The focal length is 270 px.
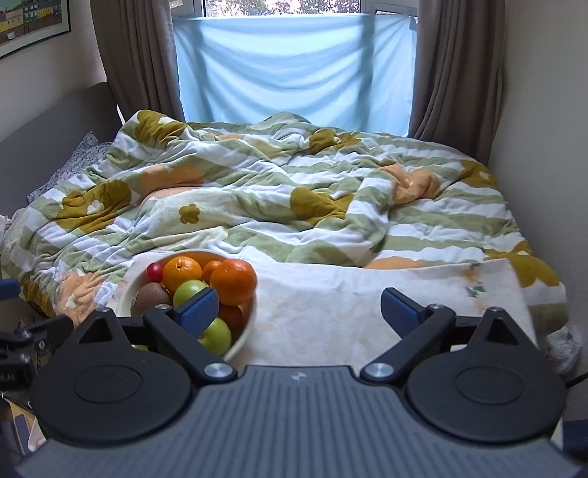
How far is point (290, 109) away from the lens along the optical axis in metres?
1.392

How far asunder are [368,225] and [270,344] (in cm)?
42.3

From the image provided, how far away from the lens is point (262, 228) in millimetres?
733

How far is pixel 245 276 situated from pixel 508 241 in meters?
0.747

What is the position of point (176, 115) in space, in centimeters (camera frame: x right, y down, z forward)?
(-65.7, -60.3, 131.7)

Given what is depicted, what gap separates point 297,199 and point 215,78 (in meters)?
1.049

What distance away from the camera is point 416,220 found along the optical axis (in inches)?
29.80

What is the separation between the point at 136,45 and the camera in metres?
1.001

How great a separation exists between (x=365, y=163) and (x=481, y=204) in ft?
1.430

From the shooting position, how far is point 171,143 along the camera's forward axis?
0.907m

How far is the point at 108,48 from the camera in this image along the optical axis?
1006 millimetres

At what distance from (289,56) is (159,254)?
1.219m

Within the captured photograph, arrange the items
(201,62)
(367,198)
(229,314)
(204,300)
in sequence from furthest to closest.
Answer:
(201,62), (367,198), (229,314), (204,300)

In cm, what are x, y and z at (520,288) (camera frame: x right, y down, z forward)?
(35.1, 9.9, 31.4)

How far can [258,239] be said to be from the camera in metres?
0.696

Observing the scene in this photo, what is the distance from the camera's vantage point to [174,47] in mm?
1077

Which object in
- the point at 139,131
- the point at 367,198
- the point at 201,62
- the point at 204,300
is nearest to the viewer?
the point at 204,300

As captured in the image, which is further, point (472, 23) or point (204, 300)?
point (472, 23)

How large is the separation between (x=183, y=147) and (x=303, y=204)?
0.491 metres

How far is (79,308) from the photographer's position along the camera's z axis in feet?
1.761

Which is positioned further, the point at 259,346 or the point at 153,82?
the point at 153,82

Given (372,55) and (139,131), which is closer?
(139,131)

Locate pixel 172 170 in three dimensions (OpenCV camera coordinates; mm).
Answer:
(-419, -184, 843)
